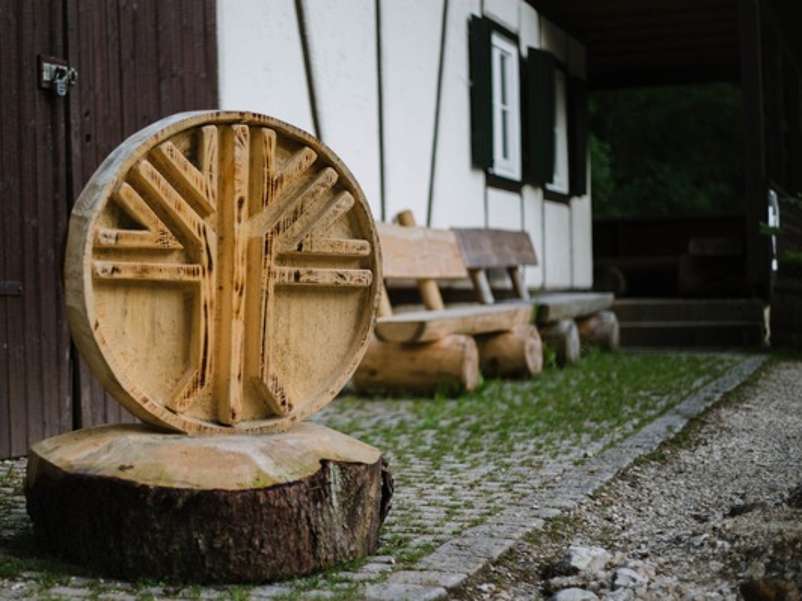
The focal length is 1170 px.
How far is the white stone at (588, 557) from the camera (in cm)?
314.8
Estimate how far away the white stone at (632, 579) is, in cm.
302.7
